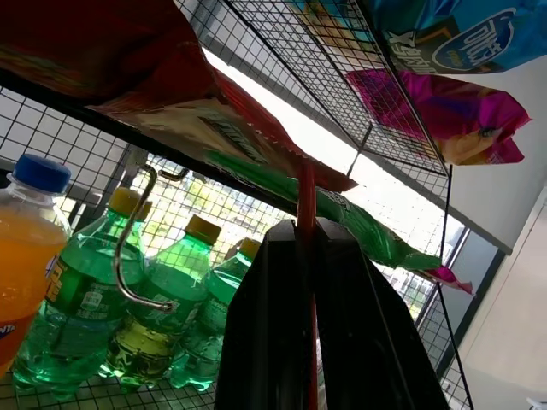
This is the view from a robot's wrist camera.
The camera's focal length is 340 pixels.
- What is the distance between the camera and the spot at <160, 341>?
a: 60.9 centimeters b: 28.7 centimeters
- b: 28.7 centimeters
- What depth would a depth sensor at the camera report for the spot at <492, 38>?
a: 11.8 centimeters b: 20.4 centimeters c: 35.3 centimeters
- b: 20.4 centimeters
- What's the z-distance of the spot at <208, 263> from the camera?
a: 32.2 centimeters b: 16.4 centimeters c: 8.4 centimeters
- a: 32.2 centimeters
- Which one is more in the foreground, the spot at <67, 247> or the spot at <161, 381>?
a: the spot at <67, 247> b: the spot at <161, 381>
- a: the spot at <67, 247>
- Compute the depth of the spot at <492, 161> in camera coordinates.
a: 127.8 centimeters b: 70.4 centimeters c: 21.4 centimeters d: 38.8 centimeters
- d: 38.8 centimeters
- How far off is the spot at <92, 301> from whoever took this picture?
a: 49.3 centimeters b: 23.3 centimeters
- b: 23.3 centimeters
